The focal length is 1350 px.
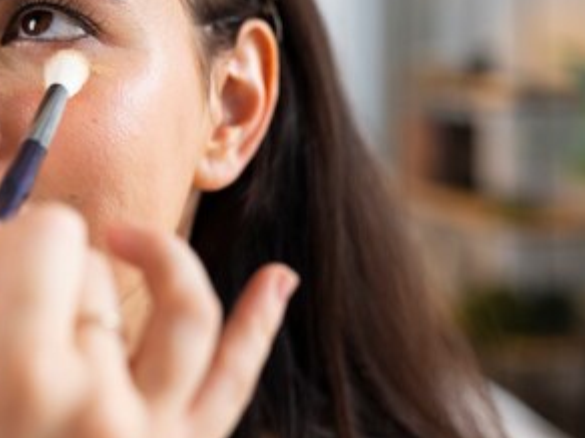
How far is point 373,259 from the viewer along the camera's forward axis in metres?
1.05

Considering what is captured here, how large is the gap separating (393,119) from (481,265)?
34.2 inches

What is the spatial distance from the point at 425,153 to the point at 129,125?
3.58 metres

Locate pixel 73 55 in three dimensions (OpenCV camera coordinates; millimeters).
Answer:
(-119, -89, 727)

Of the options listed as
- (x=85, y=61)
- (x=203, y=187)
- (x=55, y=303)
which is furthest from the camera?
(x=203, y=187)

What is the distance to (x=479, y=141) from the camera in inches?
157

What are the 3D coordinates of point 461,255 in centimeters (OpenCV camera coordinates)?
(51, 11, 413)

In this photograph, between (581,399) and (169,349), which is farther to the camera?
(581,399)

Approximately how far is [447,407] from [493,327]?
8.38ft

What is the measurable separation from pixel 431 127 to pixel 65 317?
12.6 ft

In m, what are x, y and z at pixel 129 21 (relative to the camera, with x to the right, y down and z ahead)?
(-0.10, -0.12, 0.78)

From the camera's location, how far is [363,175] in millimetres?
1059

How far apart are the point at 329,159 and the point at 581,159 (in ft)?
7.55

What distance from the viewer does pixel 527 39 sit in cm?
406

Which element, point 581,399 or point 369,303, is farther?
point 581,399

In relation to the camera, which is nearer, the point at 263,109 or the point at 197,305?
the point at 197,305

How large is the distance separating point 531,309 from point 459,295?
298 mm

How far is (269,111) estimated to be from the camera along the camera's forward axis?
932 mm

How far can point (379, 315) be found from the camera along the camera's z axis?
1043 millimetres

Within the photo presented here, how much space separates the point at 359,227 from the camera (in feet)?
3.43

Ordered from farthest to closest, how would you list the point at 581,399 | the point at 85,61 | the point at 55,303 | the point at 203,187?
the point at 581,399, the point at 203,187, the point at 85,61, the point at 55,303

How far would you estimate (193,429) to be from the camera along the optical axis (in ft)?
1.61

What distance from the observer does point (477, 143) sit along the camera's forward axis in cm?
401
